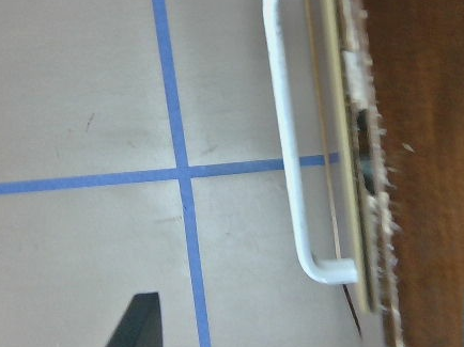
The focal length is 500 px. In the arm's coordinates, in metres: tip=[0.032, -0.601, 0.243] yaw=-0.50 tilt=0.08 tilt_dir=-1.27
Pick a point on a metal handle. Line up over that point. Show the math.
Metal handle: pixel (335, 271)
Where the gripper would land: (268, 139)
Offset right in the picture ≈ 0.027 m
Offset up in the picture ≈ -0.042 m
Picture right, in the arm's axes = (cos(yaw), sin(yaw)) = (cos(-0.50), sin(-0.50)) = (0.878, -0.479)
Picture up, in the arm's axes = (-sin(yaw), cos(yaw)) = (0.479, 0.878)
Move = offset right × picture right + offset up × picture up = 0.027 × (0.878, -0.479) + (-0.042) × (0.479, 0.878) = (0.004, -0.050) m
New position = tip + move = (0.032, -0.601) + (0.004, -0.050) = (0.036, -0.651) m
Length of the move = √(0.004² + (-0.050)²) = 0.050 m
Lined up before moving (within 0.02 m)? 0.050 ≥ 0.02, so no
